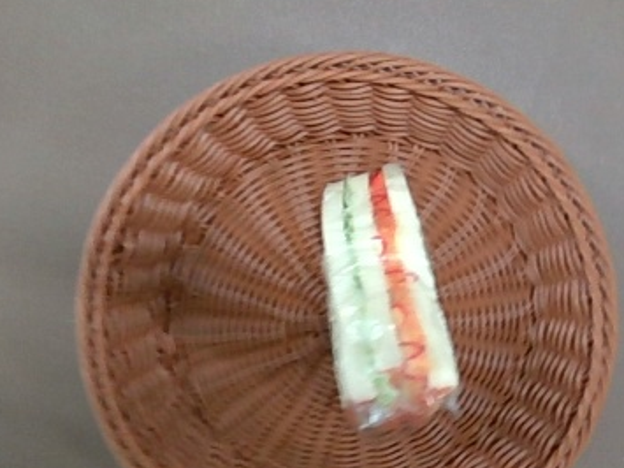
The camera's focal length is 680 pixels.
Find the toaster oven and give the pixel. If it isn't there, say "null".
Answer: null
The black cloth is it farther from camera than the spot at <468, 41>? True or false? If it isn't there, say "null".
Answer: null
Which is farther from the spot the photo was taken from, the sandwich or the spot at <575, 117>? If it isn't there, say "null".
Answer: The spot at <575, 117> is the farther one.
